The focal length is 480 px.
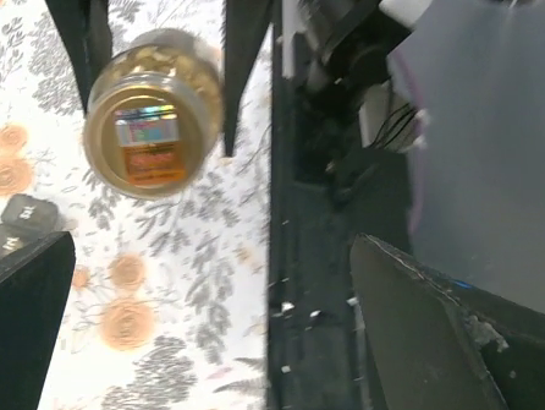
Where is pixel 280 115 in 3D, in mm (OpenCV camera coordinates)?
(7, -91, 489)

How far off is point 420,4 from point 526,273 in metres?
0.260

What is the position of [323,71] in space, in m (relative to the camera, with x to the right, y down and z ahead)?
(0.047, -0.124, 0.450)

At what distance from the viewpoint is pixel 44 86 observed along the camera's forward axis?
1.470 feet

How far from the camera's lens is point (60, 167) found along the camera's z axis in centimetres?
41.0

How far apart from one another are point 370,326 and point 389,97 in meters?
0.424

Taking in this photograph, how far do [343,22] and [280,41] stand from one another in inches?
6.81

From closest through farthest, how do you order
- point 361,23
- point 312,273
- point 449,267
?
1. point 361,23
2. point 312,273
3. point 449,267

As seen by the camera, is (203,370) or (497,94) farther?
(497,94)

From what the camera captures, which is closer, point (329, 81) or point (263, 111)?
point (329, 81)

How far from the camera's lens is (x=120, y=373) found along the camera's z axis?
341 mm

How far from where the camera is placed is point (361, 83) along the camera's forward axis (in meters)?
0.429

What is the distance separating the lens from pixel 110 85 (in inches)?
5.85

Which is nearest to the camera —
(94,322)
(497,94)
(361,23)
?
(94,322)

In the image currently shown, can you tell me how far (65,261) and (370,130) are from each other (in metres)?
0.407

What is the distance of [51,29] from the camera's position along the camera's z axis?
48.5cm

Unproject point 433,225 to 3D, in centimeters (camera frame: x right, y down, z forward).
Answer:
(14.9, 1.9, 46.8)

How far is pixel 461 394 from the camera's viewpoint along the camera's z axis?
9.0 centimetres

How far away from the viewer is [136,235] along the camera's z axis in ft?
1.296

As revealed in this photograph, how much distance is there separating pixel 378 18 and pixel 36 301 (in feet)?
1.125

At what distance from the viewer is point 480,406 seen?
84 mm

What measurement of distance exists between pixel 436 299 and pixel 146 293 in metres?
0.309

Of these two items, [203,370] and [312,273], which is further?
[312,273]
